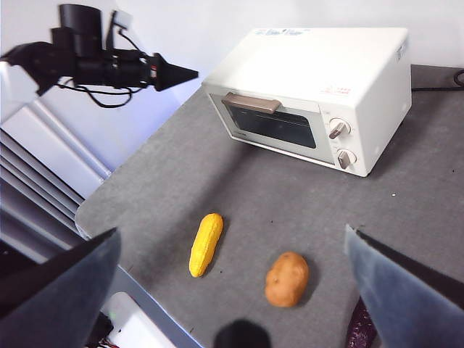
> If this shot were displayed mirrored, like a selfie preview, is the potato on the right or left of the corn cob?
left
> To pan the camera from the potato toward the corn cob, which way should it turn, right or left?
left
